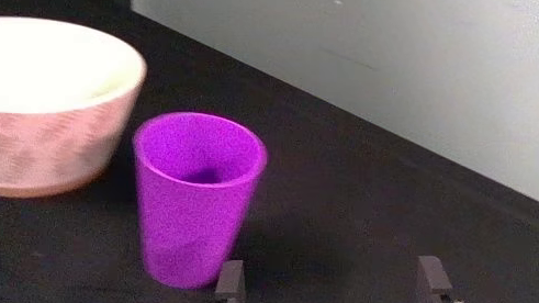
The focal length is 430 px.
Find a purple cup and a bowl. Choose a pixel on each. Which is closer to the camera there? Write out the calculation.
Purple cup: at (200, 163), depth ≈ 25.7 cm
Bowl: at (44, 90), depth ≈ 32.5 cm
Compare the depths: 25.7 < 32.5
Closer to the camera: purple cup
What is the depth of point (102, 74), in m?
0.33
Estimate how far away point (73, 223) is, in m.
0.27
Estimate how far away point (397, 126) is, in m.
0.79
